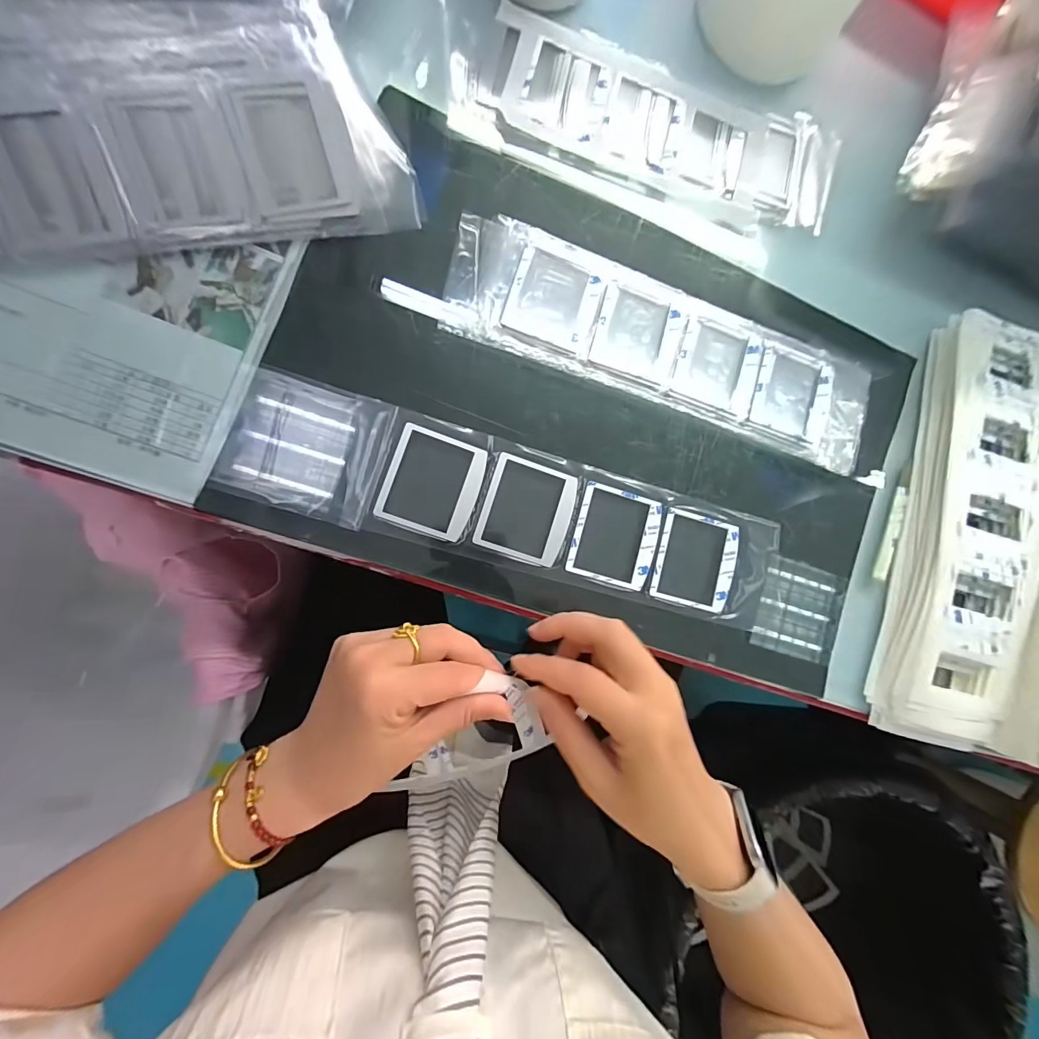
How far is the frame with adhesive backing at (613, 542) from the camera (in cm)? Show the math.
Endpoints: (628, 491), (602, 583)
Actual size ≈ 6.8 cm
Size in the image = √((628 - 602)² + (583 - 491)²) = 96 px
Focal length ≈ 440 px
Distance from the camera = focal length · actual size / size in the image = 440 · 6.8 / 96 = 31.2 cm
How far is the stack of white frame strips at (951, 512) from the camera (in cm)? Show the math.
Endpoints: (959, 313), (959, 750)
Actual size ≈ 34.4 cm
Size in the image = 750 - 313 = 437 px
Distance from the camera = focal length · actual size / size in the image = 440 · 34.4 / 437 = 34.6 cm
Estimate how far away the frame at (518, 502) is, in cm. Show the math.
Endpoints: (541, 464), (510, 558)
Actual size ≈ 6.9 cm
Size in the image = √((541 - 510)² + (558 - 464)²) = 99 px
Distance from the camera = focal length · actual size / size in the image = 440 · 6.9 / 99 = 30.7 cm
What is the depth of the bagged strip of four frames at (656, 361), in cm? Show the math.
Endpoints: (449, 264), (865, 416)
Actual size ≈ 33.1 cm
Size in the image = √((865 - 449)² + (416 - 264)²) = 443 px
Distance from the camera = focal length · actual size / size in the image = 440 · 33.1 / 443 = 32.9 cm
